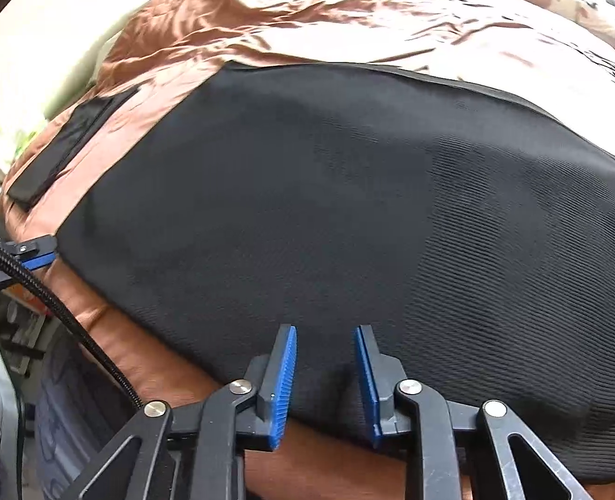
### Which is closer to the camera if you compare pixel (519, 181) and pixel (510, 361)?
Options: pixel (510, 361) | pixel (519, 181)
pixel (510, 361)

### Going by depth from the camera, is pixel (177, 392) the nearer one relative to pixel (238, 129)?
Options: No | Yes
Yes

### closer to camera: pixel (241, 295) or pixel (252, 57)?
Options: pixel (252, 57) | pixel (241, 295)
pixel (241, 295)

